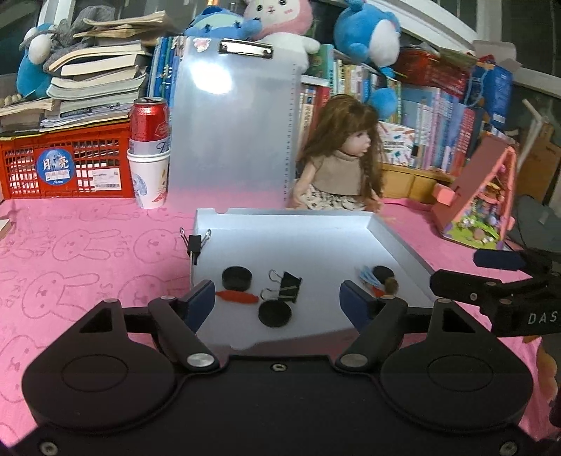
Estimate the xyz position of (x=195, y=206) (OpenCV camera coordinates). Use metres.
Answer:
(-0.138, -0.024, 0.422)

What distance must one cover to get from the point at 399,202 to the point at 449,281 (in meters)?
0.491

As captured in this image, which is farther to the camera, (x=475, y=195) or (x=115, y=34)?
(x=475, y=195)

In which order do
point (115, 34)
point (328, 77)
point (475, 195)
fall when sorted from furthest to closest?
point (328, 77) → point (475, 195) → point (115, 34)

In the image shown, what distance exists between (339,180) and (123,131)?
15.69 inches

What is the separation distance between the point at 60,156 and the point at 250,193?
386 millimetres

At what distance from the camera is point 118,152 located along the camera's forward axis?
397 millimetres

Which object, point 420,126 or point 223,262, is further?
point 420,126

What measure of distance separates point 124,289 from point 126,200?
238 mm

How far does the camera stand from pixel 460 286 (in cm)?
13.6

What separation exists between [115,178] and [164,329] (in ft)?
1.455

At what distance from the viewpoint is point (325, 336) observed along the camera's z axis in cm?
20.3

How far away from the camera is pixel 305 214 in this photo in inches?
16.00

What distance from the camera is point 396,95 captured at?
50.2 cm

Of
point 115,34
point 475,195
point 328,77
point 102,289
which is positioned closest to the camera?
point 102,289

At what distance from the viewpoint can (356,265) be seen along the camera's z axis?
347 millimetres

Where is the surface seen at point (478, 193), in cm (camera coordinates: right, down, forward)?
(39.4, -5.4, 40.6)

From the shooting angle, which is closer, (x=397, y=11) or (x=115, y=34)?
(x=115, y=34)

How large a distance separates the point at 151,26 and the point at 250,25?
0.191 meters

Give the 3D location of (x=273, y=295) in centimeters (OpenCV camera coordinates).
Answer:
(-0.6, 8.0, 27.3)

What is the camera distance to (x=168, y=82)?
1.231 ft

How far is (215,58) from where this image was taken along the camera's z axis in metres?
0.379

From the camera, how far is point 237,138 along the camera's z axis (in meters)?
0.426
